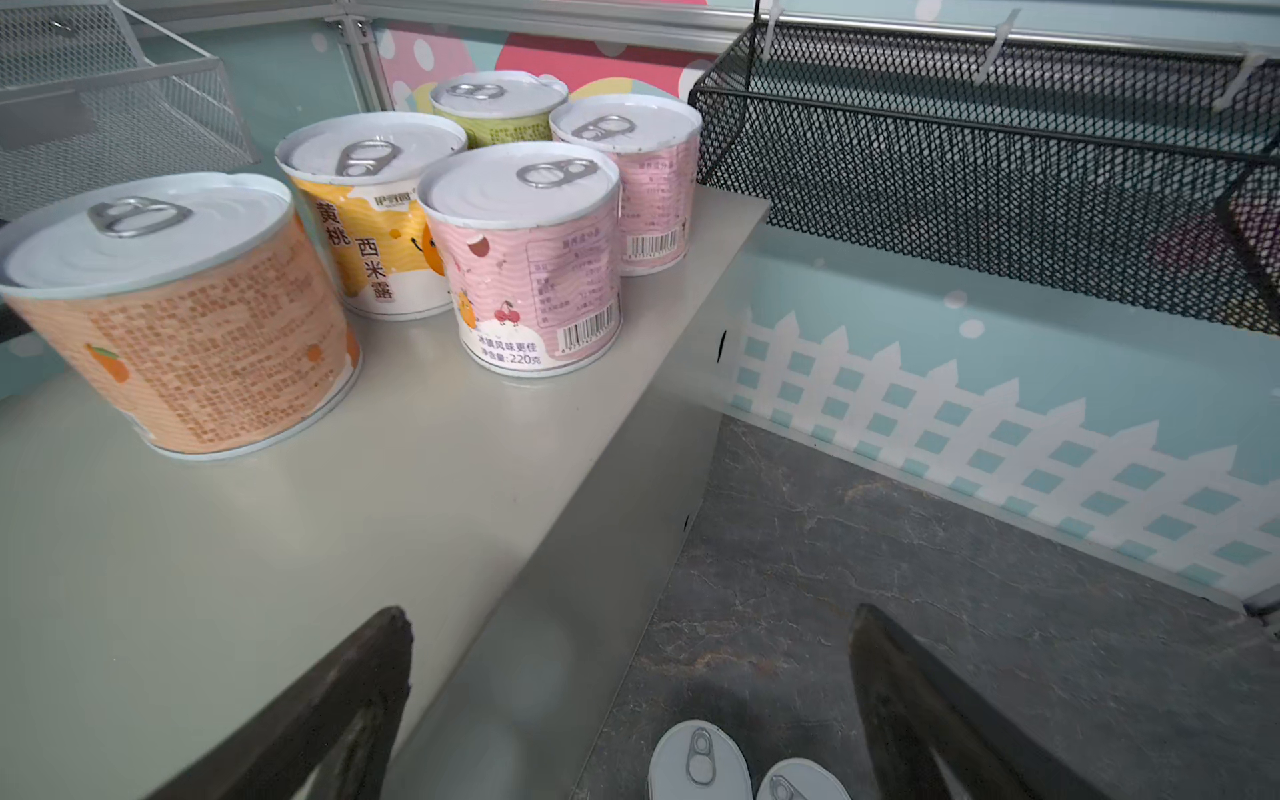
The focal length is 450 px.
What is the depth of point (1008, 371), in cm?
48.4
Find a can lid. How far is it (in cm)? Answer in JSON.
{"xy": [500, 93], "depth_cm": 25.0}
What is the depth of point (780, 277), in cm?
54.4
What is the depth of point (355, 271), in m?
0.194
